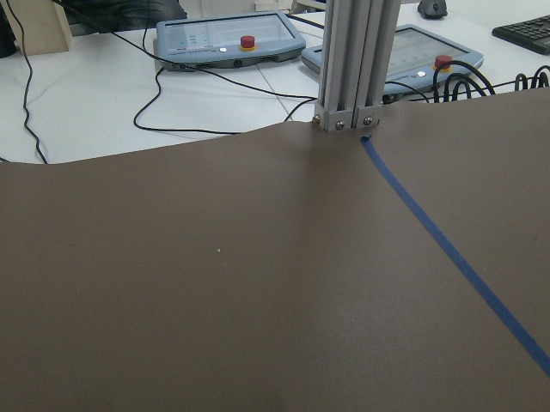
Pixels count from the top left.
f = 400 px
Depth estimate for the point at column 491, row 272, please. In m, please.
0.296 meters
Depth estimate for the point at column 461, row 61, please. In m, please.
0.730 meters
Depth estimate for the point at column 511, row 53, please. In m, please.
0.829 meters
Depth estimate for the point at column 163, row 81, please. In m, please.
0.710 meters
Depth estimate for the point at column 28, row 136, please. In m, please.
0.585 meters
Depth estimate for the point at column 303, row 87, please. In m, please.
0.690 meters
